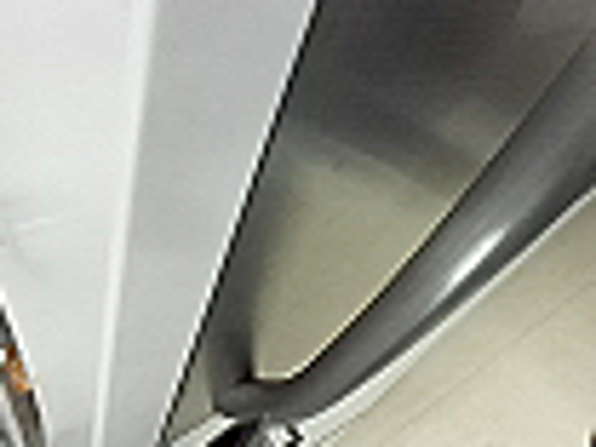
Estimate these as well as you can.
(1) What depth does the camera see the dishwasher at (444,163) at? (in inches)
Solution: 9.3 in
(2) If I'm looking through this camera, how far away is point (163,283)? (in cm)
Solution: 17.4 cm
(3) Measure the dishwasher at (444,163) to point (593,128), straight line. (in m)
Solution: 0.117 m
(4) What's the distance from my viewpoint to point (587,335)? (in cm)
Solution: 92.6 cm
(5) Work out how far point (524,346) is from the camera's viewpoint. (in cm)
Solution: 105.0 cm
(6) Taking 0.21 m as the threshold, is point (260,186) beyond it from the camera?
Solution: No
